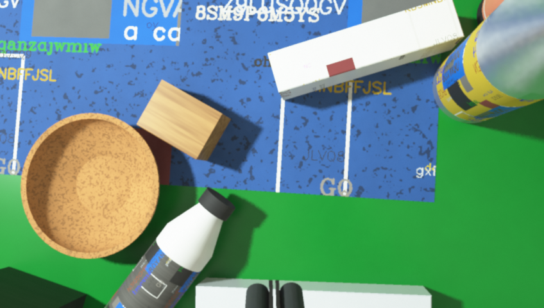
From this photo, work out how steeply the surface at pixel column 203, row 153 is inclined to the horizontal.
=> 89°.
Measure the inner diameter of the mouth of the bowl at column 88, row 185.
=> 0.116 meters.
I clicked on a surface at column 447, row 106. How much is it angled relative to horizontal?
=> 90°.
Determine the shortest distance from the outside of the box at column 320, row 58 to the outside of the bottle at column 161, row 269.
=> 0.100 meters.
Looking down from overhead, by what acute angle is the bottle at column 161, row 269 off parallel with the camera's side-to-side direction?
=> 53°.
